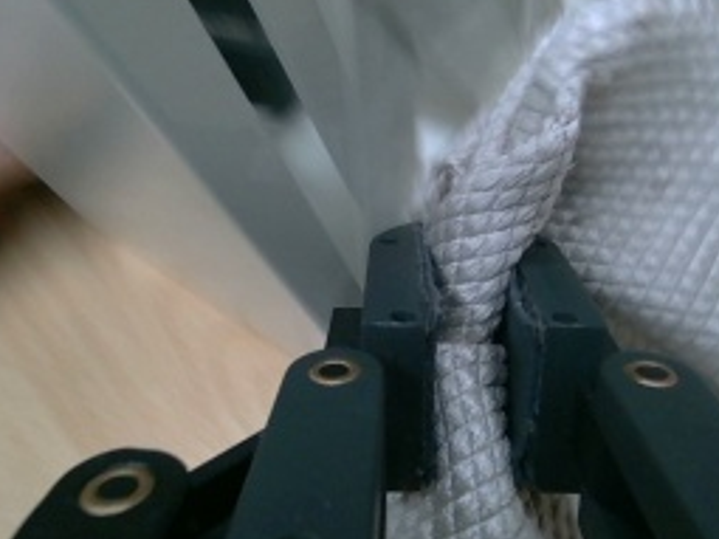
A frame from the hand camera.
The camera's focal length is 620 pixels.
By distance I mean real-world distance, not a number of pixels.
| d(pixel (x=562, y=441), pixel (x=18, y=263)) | 19.1 cm |
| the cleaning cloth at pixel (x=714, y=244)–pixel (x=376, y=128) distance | 8.5 cm |
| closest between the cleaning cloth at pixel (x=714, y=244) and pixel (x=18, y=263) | the cleaning cloth at pixel (x=714, y=244) |
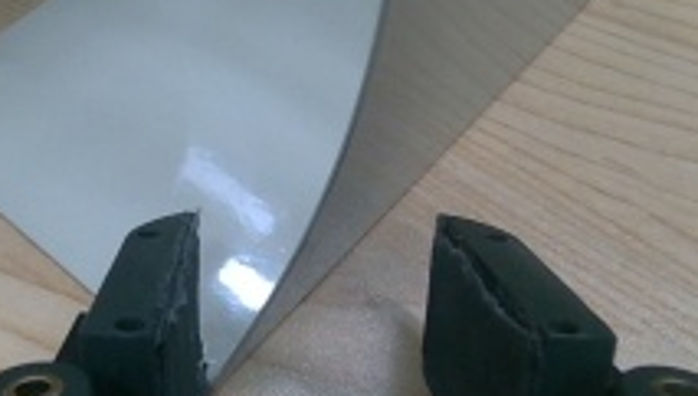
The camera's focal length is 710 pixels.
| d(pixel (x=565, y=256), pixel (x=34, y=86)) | 10.3 cm |
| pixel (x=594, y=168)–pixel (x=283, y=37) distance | 6.4 cm |
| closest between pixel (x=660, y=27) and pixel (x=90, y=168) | pixel (x=90, y=168) |
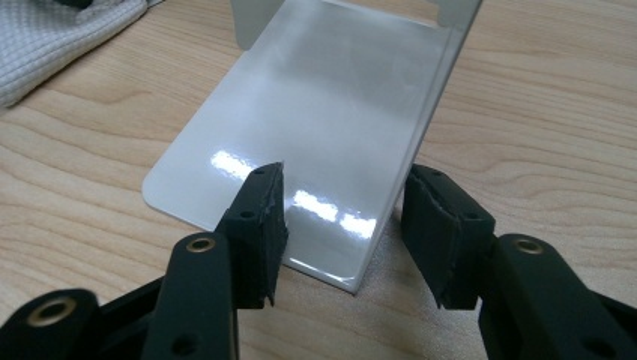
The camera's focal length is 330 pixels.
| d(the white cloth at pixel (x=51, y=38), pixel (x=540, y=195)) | 22.5 cm |
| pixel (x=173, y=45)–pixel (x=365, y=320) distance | 15.3 cm |
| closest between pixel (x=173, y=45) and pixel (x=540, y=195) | pixel (x=540, y=195) |
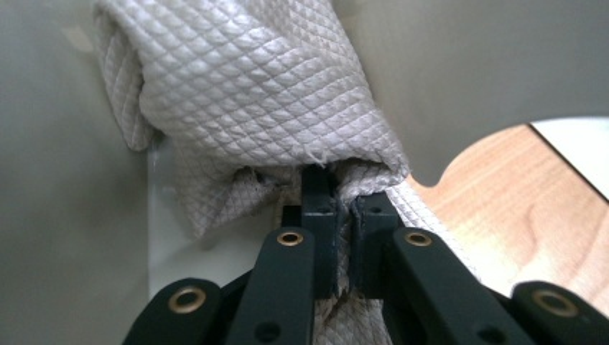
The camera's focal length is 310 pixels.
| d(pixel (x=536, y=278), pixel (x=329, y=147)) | 9.7 cm |
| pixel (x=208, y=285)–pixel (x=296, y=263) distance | 1.8 cm |
